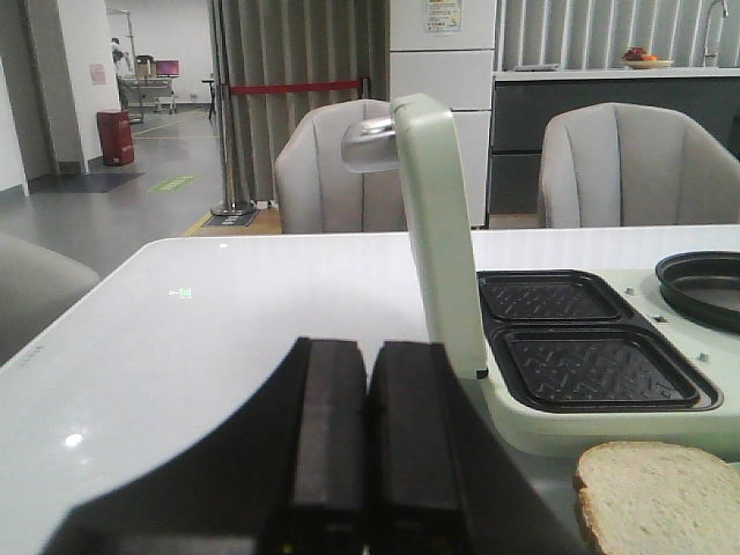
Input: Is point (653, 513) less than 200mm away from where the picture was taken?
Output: No.
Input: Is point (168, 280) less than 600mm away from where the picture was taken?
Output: No.
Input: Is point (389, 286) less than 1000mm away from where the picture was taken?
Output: Yes.
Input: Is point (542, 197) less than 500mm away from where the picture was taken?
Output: No.
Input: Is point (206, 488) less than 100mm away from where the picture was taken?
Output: Yes.
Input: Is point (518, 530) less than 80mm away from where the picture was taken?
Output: Yes.
